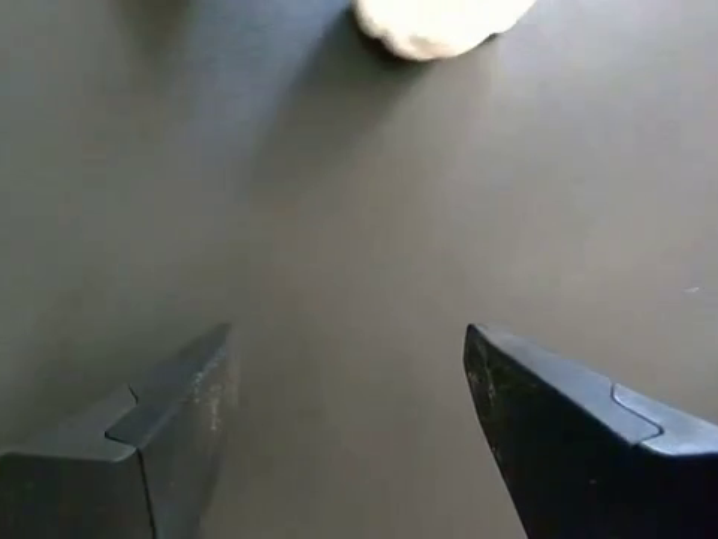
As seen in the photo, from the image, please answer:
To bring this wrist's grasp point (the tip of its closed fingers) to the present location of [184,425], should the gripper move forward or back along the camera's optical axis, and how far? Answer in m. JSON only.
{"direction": "back", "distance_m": 0.040}

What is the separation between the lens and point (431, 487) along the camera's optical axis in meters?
0.146

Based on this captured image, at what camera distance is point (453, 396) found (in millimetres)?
156

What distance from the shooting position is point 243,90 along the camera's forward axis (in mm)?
146

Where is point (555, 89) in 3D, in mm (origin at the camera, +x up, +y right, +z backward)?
(76, 83, -212)

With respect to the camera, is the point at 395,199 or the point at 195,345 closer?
the point at 195,345

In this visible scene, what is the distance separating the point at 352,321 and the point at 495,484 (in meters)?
0.070

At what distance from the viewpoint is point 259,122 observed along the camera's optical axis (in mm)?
146

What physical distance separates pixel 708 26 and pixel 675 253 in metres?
0.149

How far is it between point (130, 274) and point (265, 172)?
4.9 centimetres

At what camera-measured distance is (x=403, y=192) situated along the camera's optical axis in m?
0.164

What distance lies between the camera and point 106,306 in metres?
0.116

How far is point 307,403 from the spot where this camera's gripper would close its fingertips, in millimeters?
35

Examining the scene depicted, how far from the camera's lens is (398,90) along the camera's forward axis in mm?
174

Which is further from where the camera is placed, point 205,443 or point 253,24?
point 253,24

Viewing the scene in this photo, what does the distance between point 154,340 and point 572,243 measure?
6.16 inches

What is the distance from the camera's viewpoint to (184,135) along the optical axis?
0.441 feet

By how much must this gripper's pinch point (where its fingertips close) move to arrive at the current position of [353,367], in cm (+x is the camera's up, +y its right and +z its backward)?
(-1.0, -0.3, -3.3)

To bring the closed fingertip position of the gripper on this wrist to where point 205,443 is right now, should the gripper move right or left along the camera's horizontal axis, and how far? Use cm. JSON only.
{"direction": "left", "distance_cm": 2.7}

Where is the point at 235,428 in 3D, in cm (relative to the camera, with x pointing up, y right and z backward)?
(-4.2, -3.2, -12.4)

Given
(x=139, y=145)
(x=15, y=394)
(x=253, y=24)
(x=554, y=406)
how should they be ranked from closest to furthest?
(x=554, y=406) < (x=15, y=394) < (x=139, y=145) < (x=253, y=24)

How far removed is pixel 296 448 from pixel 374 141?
0.327 ft

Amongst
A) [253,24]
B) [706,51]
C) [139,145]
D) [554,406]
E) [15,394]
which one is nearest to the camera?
[554,406]

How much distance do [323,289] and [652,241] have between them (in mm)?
156

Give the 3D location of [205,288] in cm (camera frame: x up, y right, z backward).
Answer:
(-0.5, -4.1, -12.8)

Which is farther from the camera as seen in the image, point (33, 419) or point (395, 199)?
point (395, 199)

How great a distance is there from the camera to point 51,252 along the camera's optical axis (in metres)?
0.113
